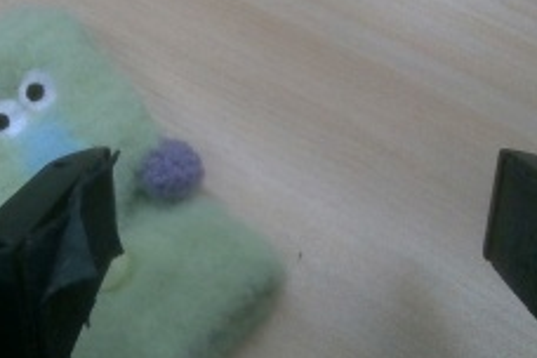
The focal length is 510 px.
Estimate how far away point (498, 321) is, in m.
0.119
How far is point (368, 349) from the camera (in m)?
0.118
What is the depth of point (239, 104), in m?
0.149
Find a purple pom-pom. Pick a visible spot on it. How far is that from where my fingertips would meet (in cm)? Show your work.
Where the fingertips would meet: at (293, 170), depth ≈ 11.2 cm
Purple pom-pom: at (173, 168), depth ≈ 12.5 cm
Forward = object depth − fingertip depth = 12.5 − 11.2 = 1.3 cm
Right of the fingertips ≈ -2.8 cm
Down from the fingertips ≈ 0.0 cm
Straight-line distance = √(forward² + right² + down²) = √(1.3² + (-2.8)² + 0.0²) = 3.1 cm
